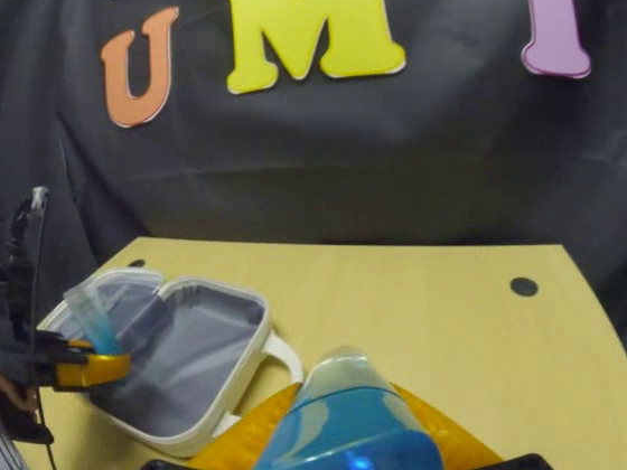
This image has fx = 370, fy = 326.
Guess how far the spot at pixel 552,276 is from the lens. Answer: Looks like 59.2 cm.
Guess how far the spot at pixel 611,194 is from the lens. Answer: Looks like 60.6 cm.
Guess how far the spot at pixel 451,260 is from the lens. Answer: Looks like 70.7 cm.
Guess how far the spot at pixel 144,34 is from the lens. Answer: Looks like 69.7 cm.
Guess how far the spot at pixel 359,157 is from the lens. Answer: Looks like 72.9 cm.
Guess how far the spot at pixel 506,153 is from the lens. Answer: Looks like 64.2 cm.
